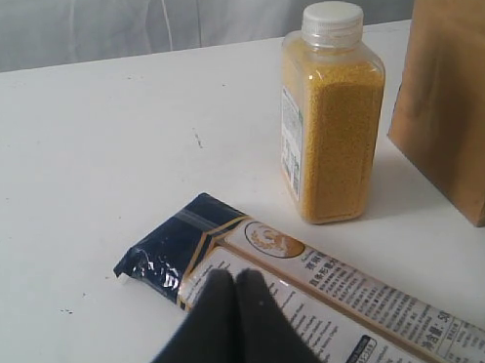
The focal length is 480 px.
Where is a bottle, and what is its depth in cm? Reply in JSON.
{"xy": [333, 121], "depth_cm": 32.0}
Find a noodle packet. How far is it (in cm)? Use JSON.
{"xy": [357, 305], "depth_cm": 27.2}
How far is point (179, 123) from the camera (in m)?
0.531
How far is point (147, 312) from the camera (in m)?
0.316
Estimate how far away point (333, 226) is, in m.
0.378
